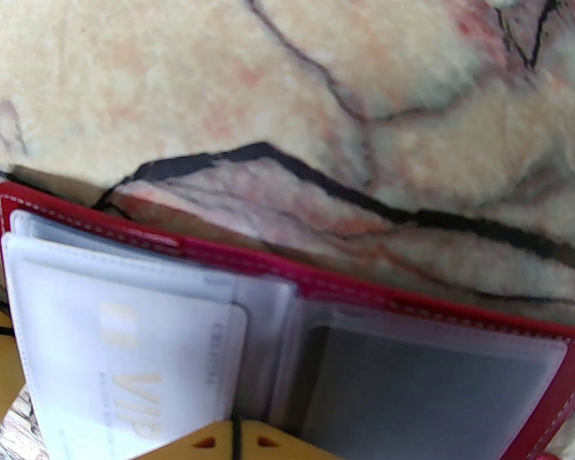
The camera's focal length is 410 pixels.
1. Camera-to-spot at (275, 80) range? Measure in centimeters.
7.0 centimeters.
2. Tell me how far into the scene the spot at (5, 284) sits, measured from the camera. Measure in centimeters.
10.7 centimeters.
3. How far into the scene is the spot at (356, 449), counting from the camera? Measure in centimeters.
8.4 centimeters.
